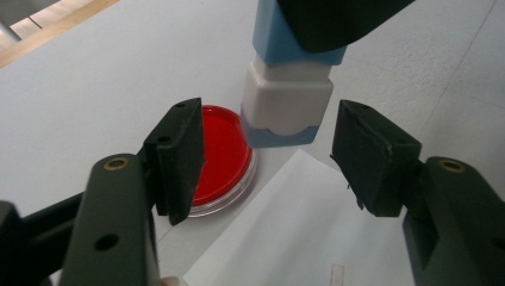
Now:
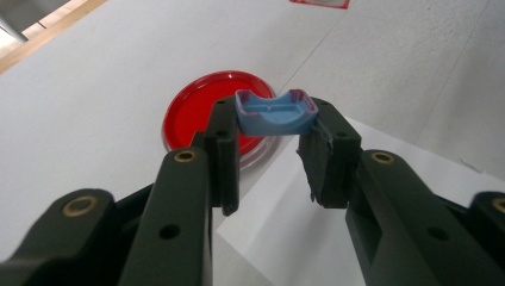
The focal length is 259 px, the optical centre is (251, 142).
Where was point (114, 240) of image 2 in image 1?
on the gripper
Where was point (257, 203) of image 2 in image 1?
[227, 249]
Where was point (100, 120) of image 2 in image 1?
[76, 145]
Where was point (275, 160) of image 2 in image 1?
[249, 204]
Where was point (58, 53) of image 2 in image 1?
[41, 65]
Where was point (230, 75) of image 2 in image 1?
[211, 111]
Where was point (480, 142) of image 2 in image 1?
hidden
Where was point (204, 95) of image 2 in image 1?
hidden
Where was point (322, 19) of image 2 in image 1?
hidden
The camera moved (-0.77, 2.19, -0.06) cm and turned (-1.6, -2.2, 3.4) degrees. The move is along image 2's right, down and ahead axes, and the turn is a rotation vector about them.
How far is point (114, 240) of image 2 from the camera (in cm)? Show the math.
Same point in image 1: it moves with the camera, so can't triangulate
Estimated depth: about 6.2 cm
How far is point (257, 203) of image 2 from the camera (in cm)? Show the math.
Same point in image 1: (227, 249)
Lens distortion: small
With the camera's turn undone = (227, 249) rotated by (1.6, 2.2, -3.4) degrees = (243, 241)
Shift in y = 241 - 203 = 38 px
Pixels from centre = 241 - 142 = 99 px
Depth = (focal length * move down - pixels from centre * move ahead) / shift = (259 * 2.19 - 99 * (-0.06)) / 38 = (567.21 - (-5.94)) / 38 = 573.15 / 38 = 15.1 cm
